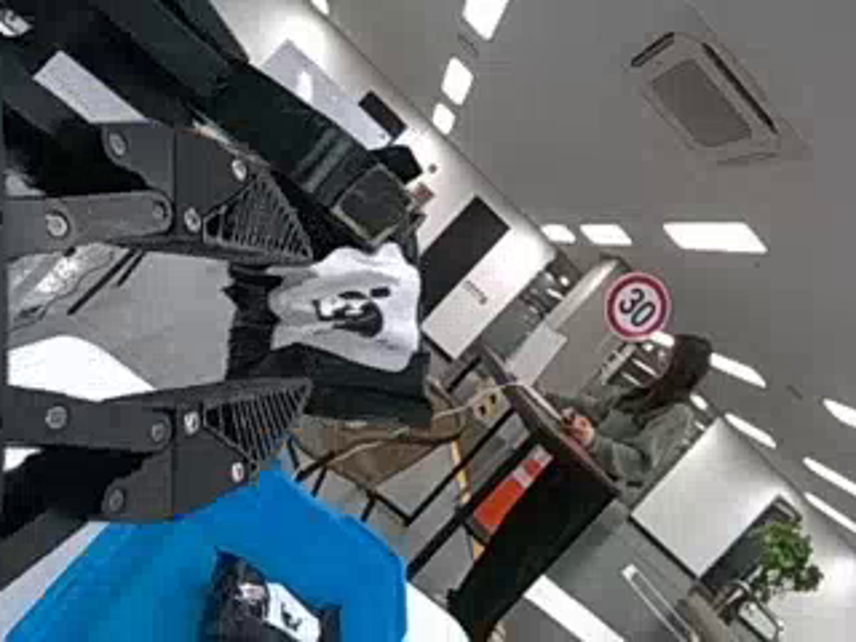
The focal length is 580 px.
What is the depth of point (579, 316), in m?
6.10
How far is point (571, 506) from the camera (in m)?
1.94
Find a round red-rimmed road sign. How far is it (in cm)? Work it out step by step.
Position in the image: (640, 300)
Opposite edges: (637, 274), (637, 341)
Apparent size = 341 - 274 = 67 px
Physical size ≈ 46.7 cm
Depth = focal length × physical size / apparent size = 580 × 46.7 / 67 = 404.3 cm
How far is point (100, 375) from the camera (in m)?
0.62
